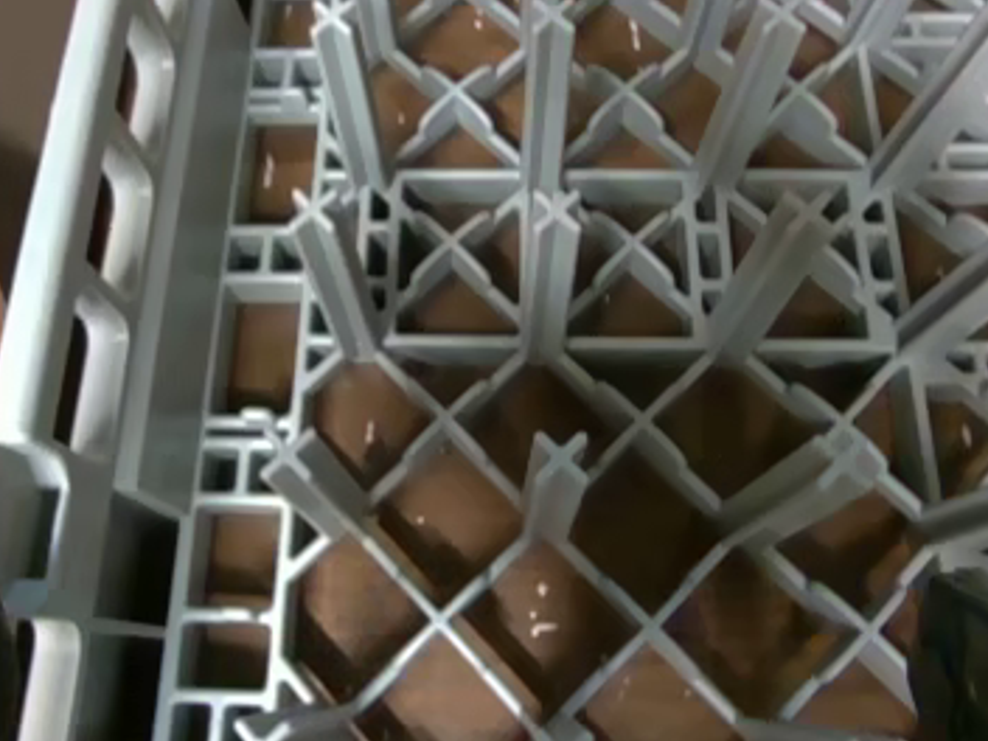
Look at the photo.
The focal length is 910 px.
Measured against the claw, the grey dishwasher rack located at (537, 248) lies right.
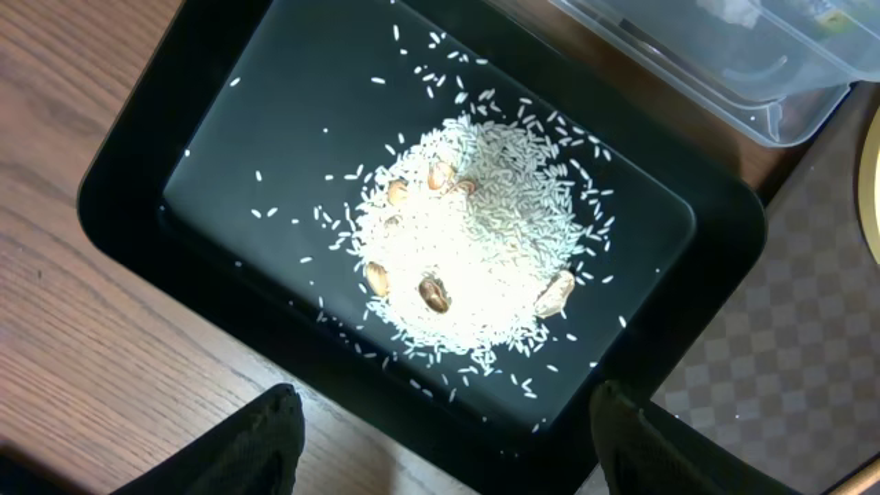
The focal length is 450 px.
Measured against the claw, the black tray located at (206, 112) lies left.
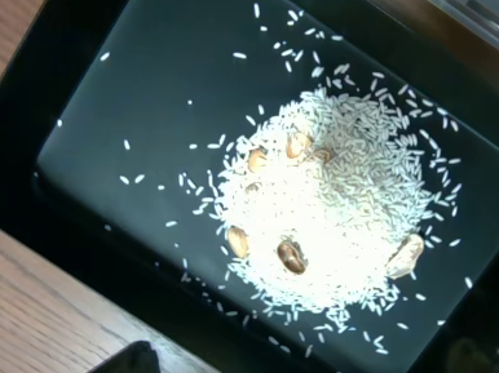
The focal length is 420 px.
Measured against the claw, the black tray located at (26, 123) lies left.
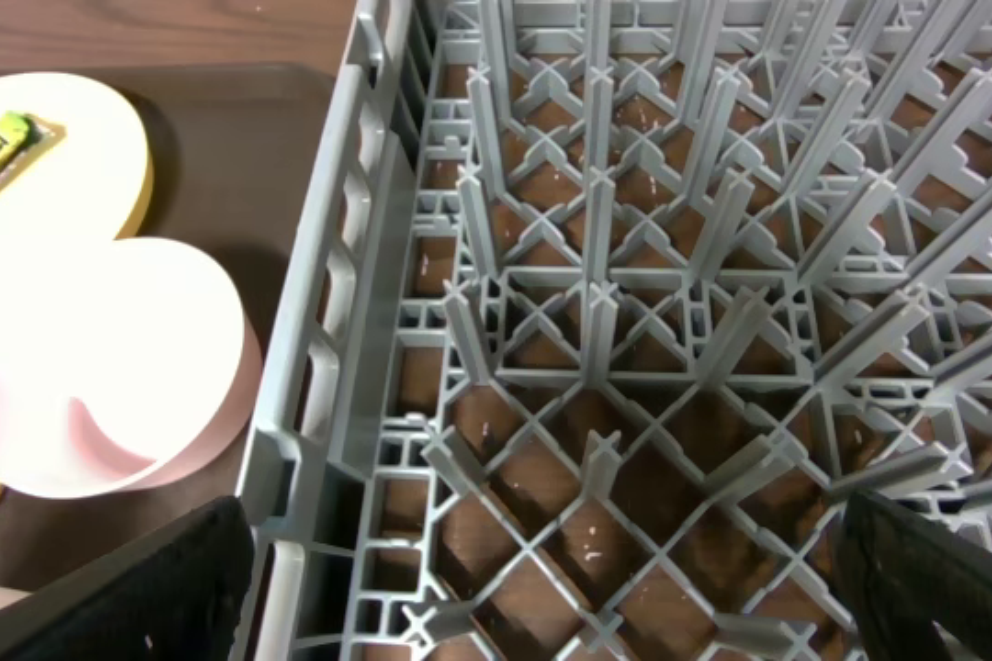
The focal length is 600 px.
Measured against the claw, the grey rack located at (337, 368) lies left.
